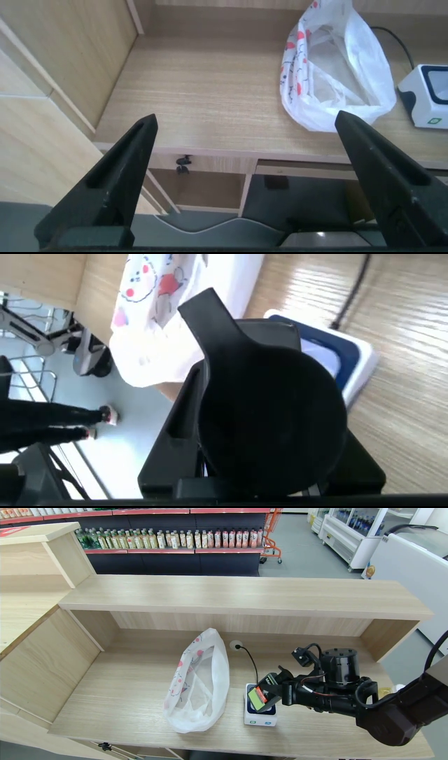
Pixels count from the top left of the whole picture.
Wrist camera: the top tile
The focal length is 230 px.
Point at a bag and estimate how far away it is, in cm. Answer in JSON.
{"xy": [336, 66], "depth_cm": 52.0}
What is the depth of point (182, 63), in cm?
53.5
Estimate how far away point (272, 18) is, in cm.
64.2
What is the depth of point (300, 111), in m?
0.411
